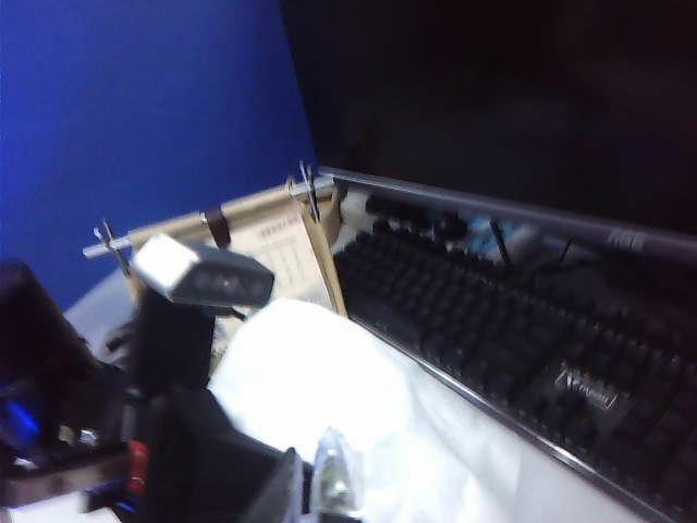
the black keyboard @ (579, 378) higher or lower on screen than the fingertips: higher
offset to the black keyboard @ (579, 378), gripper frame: right 17.9 cm, down 19.9 cm, forward 22.3 cm
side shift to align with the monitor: right 13.0 cm
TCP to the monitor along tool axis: 28.2 cm
